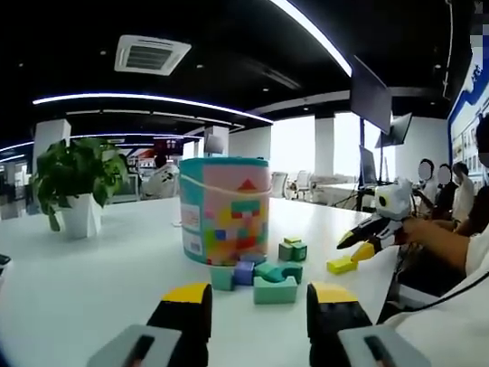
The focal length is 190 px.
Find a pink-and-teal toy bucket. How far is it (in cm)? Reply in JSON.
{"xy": [224, 209], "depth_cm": 32.9}
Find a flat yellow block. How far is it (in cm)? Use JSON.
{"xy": [341, 264], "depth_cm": 32.0}
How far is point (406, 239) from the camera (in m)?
0.32
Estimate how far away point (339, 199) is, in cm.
247.3
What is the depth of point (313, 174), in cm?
472.5
